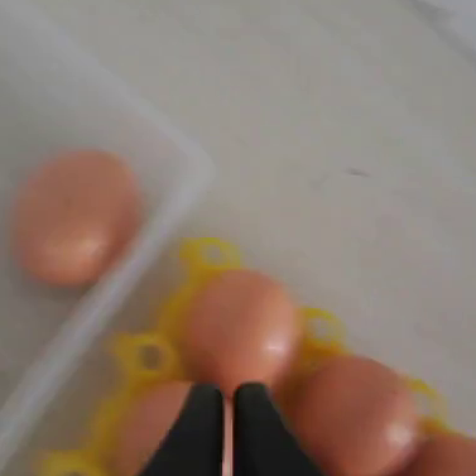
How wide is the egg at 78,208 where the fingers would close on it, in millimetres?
45 mm
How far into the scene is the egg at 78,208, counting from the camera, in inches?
9.0 in
